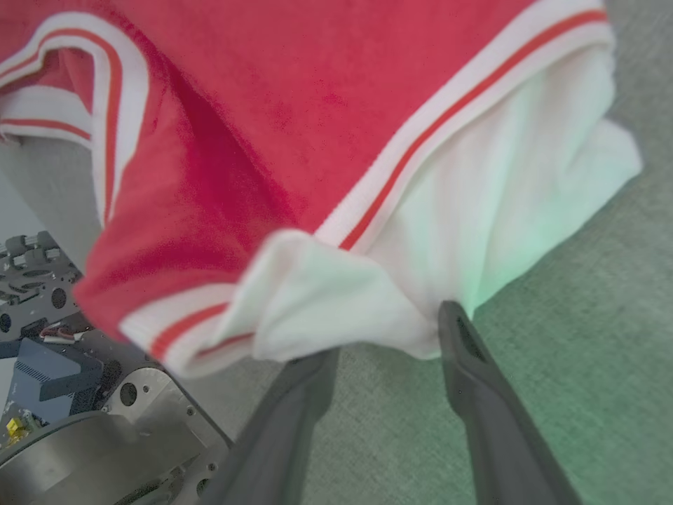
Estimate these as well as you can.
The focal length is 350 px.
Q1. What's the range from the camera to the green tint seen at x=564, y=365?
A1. 0.093 m.

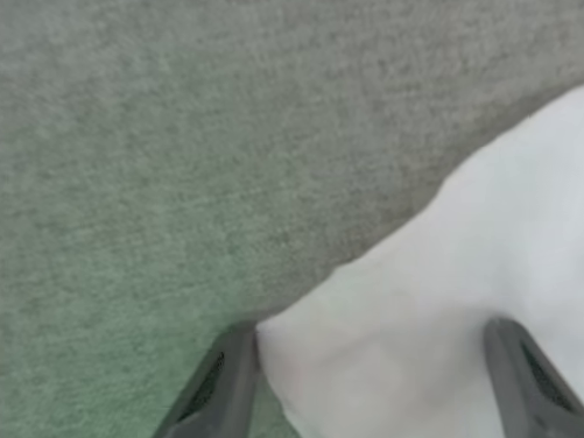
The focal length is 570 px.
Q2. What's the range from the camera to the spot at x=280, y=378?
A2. 0.098 m.

